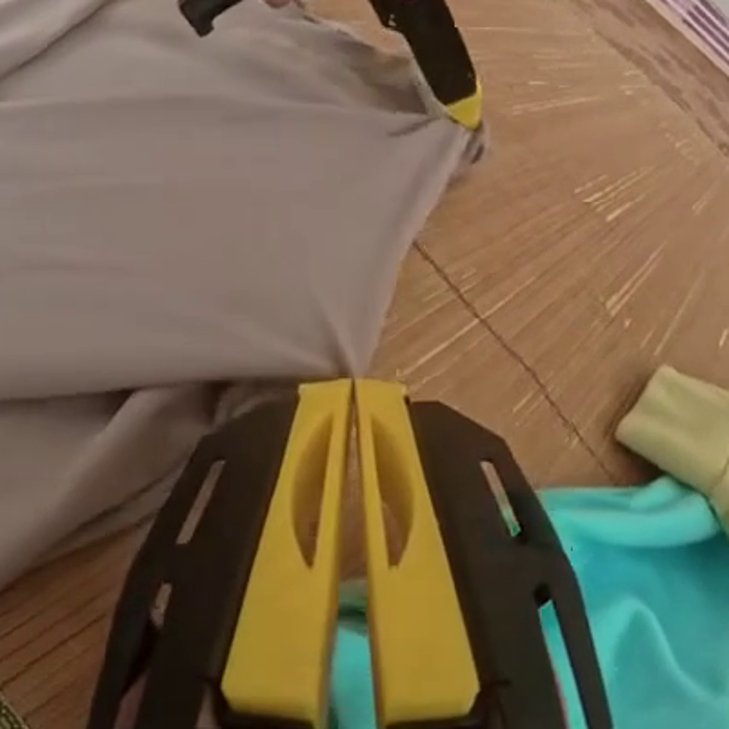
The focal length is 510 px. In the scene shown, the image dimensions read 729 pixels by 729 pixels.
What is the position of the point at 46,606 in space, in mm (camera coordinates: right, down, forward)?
(-105, 78, 137)

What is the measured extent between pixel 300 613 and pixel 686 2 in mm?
1943

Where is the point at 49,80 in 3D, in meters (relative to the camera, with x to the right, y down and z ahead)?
(-0.176, -0.164, 0.233)

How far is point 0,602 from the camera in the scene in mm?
130

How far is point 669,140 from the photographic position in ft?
1.930

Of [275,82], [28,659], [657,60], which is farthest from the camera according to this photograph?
[657,60]

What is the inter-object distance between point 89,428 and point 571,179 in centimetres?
40.5

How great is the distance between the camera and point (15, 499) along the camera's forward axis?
0.142 m

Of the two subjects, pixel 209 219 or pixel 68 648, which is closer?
pixel 68 648

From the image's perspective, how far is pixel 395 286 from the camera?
246 mm

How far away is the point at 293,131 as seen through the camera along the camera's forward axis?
27.3 cm

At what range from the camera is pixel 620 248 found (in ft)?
1.249

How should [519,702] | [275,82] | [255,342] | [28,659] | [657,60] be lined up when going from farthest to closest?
[657,60] > [275,82] > [255,342] > [28,659] > [519,702]

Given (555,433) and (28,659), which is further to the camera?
(555,433)

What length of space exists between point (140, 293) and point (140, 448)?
0.205 ft

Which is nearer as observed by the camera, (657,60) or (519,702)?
(519,702)

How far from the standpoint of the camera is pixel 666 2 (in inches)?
48.87

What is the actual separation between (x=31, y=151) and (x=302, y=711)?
0.849ft

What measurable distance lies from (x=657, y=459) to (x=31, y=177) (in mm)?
349

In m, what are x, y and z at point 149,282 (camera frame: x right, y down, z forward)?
(-0.086, -0.034, 0.194)

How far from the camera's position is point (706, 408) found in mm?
269

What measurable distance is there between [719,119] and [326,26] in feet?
3.024

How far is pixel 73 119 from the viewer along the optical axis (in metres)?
0.223
